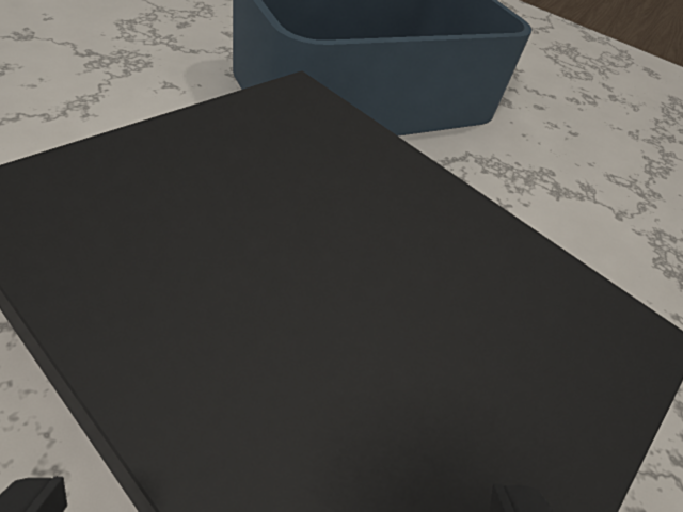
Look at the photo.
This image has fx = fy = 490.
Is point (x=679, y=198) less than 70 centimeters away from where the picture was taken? yes
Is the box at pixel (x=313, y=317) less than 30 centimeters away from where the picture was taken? yes
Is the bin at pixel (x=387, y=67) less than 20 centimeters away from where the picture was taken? no
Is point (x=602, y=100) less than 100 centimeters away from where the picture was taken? yes
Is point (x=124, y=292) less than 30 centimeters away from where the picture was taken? yes
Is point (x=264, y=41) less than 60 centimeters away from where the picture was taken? yes
